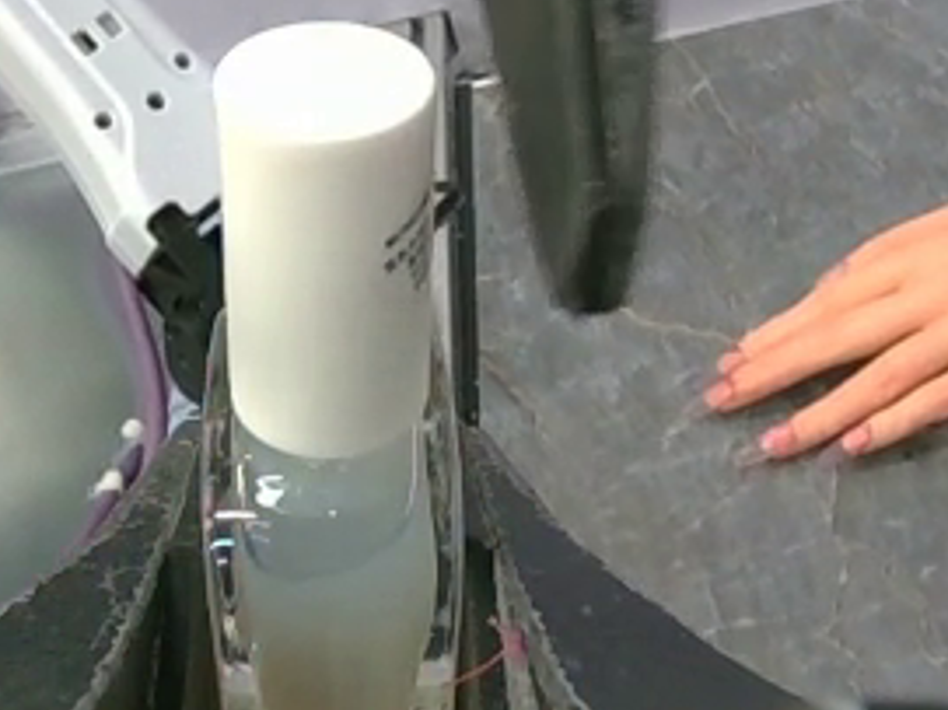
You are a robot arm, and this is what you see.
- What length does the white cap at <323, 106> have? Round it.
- 3 centimetres
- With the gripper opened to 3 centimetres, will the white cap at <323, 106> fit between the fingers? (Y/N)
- Y
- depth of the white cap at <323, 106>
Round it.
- 9 centimetres
